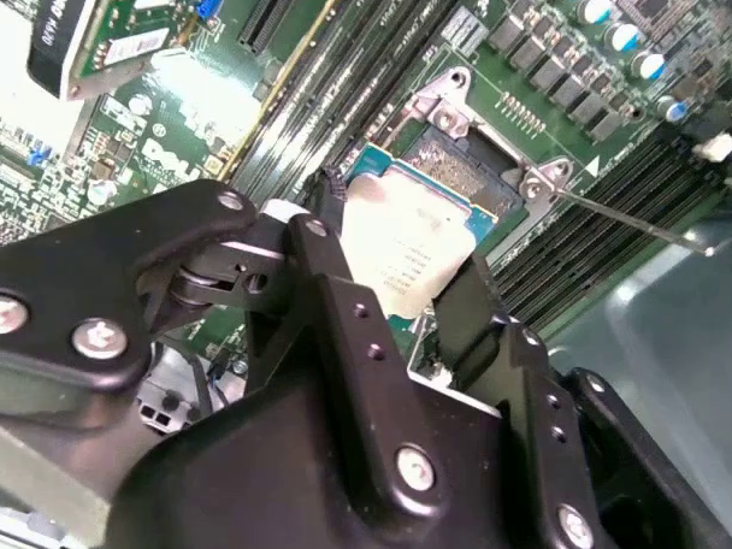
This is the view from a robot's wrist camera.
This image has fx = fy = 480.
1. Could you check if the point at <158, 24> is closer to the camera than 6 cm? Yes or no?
No.
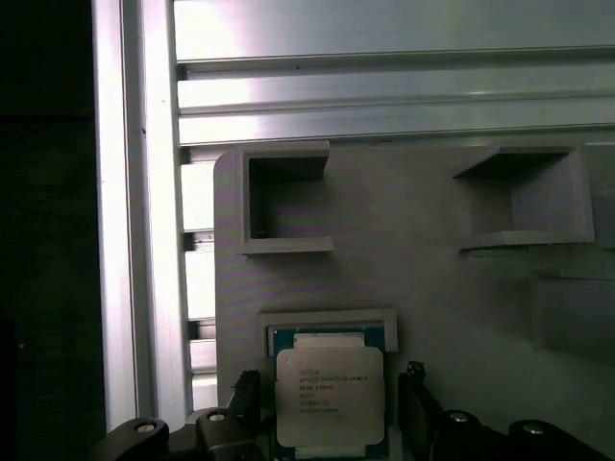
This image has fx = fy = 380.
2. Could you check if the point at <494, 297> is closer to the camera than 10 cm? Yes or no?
No.
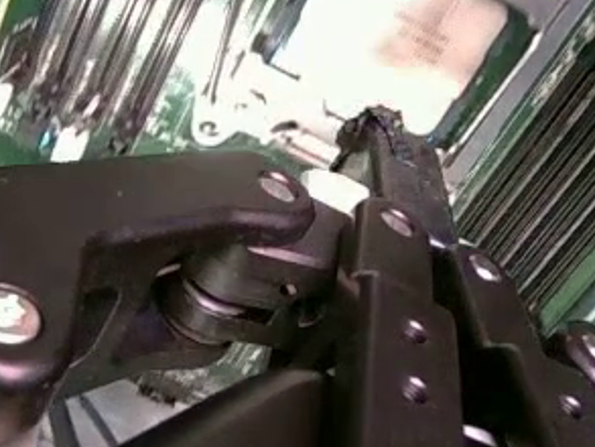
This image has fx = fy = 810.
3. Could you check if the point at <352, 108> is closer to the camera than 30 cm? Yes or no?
Yes.
